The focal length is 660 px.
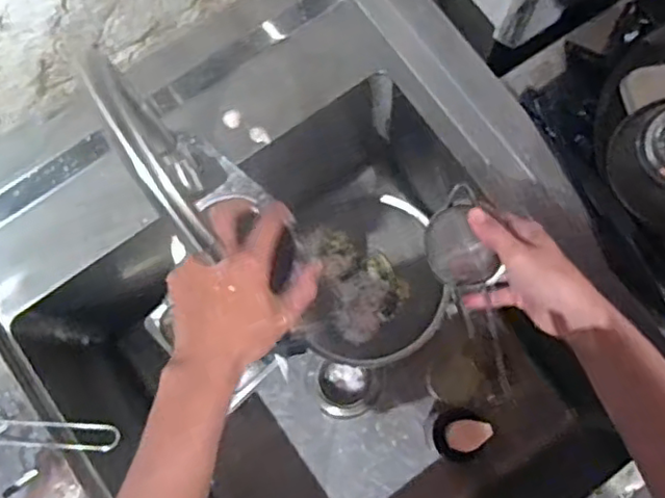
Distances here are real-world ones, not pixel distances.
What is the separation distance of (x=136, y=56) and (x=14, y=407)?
0.421 metres

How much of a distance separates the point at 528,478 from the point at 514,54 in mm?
636

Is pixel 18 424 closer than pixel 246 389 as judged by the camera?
Yes

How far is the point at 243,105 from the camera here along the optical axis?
747 millimetres

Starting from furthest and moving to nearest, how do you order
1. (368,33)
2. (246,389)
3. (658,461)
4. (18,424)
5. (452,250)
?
(246,389) → (368,33) → (18,424) → (452,250) → (658,461)

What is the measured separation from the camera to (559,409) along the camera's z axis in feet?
2.997

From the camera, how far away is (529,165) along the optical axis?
2.266ft

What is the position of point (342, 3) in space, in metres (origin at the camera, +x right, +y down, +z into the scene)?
(0.014, -0.280, 0.753)

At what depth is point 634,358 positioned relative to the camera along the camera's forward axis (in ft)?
1.591

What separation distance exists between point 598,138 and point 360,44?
0.285 metres

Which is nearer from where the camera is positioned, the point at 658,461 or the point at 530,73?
the point at 658,461

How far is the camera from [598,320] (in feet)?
1.632

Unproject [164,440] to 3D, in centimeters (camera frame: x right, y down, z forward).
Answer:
(-11.1, 12.8, 44.7)

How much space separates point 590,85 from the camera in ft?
2.368

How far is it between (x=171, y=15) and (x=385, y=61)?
25.9 cm

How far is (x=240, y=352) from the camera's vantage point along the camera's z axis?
1.628 feet

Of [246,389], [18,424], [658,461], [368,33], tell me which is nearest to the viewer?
[658,461]

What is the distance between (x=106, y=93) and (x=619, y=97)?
551 millimetres

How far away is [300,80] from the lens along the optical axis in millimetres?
751

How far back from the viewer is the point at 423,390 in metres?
0.960

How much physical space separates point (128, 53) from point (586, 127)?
21.19 inches

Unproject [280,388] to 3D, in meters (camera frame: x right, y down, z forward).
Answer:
(-0.073, 0.201, 0.957)

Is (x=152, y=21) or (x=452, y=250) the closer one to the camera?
(x=452, y=250)
